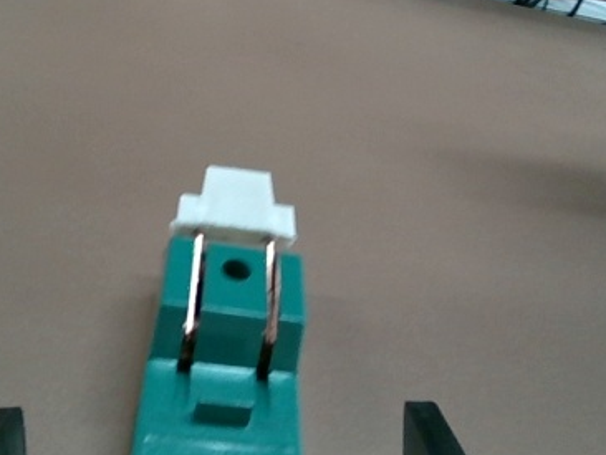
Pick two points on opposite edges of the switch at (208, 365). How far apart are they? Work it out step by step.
Physical size ~ 4.1 cm
Opposite edges: (146, 365), (298, 365)
Size in pixels = 298 - 146 = 152 px
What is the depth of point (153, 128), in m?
0.308
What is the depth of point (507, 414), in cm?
22.2
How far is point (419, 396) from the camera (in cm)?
22.0
